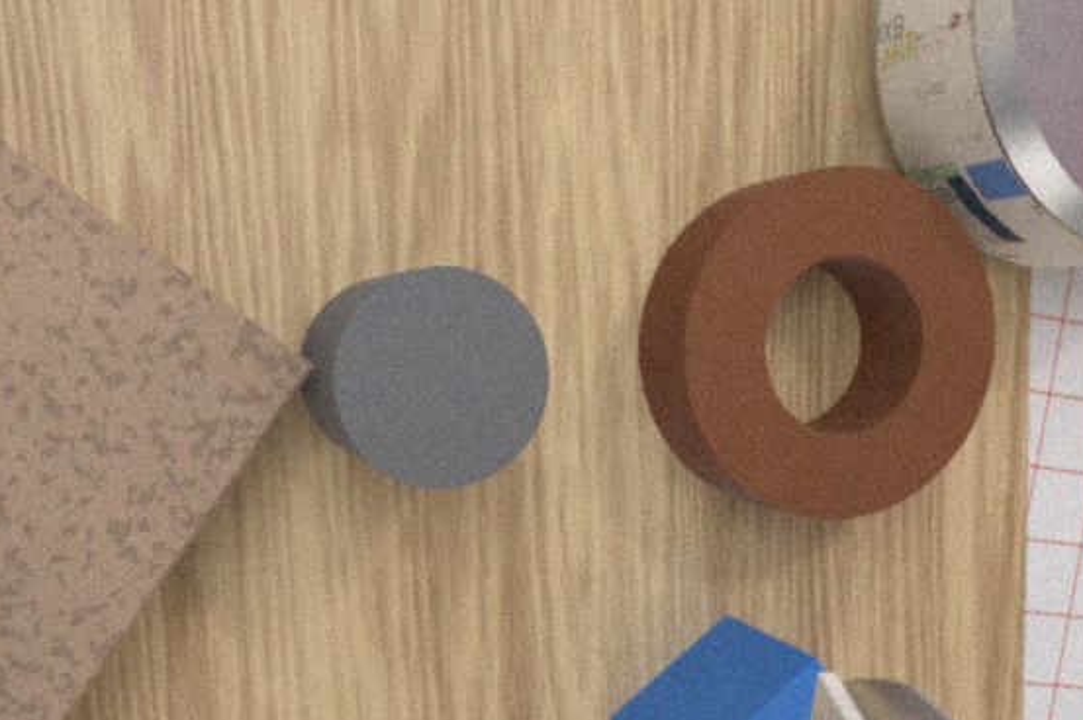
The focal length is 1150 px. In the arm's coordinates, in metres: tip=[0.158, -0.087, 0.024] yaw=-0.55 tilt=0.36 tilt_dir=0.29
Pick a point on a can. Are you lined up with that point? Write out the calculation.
Can: pixel (1082, 122)
Going straight down, the gripper lands at: (212, 510)
Gap right in the picture ≈ 0.142 m
Gap up in the picture ≈ 0.066 m
Picture right, in the arm's axes = (cos(yaw), sin(yaw)) = (cos(-0.55), sin(-0.55)) = (0.853, -0.523)
Picture up, in the arm's axes = (-sin(yaw), cos(yaw)) = (0.523, 0.853)
Move = gap right × picture right + gap up × picture up = 0.142 × (0.853, -0.523) + 0.066 × (0.523, 0.853) = (0.156, -0.018) m
Target = tip + move = (0.158, -0.087) + (0.156, -0.018) = (0.314, -0.105) m
Distance to move = √(0.156² + (-0.018)²) = 0.157 m
Lined up (within 0.02 m)? 0.157 ≥ 0.02, so no
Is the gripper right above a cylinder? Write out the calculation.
Cylinder: pixel (427, 374)
Going straight down, the gripper lands at: (212, 510)
Gap right in the picture ≈ 0.030 m
Gap up in the picture ≈ 0.022 m
Picture right, in the arm's axes = (cos(yaw), sin(yaw)) = (cos(-0.55), sin(-0.55)) = (0.853, -0.523)
Picture up, in the arm's axes = (-sin(yaw), cos(yaw)) = (0.523, 0.853)
Move = gap right × picture right + gap up × picture up = 0.030 × (0.853, -0.523) + 0.022 × (0.523, 0.853) = (0.037, 0.003) m
Target = tip + move = (0.158, -0.087) + (0.037, 0.003) = (0.195, -0.084) m
Distance to move = √(0.037² + 0.003²) = 0.037 m
Lined up (within 0.02 m)? 0.037 ≥ 0.02, so no
